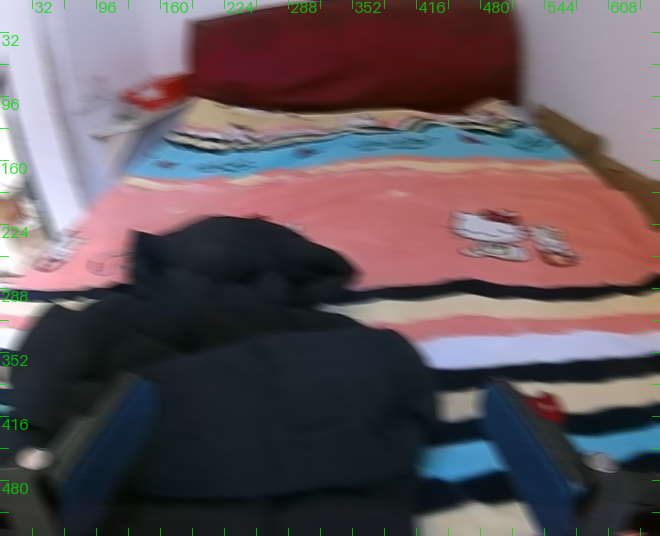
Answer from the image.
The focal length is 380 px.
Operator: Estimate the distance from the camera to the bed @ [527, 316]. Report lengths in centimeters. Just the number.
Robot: 49.9
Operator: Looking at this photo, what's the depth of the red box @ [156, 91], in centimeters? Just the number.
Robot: 140.3
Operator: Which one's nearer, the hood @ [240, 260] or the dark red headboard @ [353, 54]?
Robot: hood
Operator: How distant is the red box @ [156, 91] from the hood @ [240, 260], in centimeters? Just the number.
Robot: 126.0
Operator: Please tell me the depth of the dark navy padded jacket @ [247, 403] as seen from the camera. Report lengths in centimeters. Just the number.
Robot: 32.3
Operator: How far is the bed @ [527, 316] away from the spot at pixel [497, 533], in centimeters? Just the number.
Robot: 33.3
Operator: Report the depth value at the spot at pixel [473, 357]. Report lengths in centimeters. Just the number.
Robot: 45.3
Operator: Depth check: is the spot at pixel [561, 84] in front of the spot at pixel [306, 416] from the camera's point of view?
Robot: No
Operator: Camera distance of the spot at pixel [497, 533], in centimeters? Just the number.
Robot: 23.9
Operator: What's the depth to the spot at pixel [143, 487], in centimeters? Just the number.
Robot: 26.7
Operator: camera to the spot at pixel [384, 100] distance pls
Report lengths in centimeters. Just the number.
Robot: 149.8
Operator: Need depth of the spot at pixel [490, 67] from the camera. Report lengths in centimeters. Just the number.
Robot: 137.8
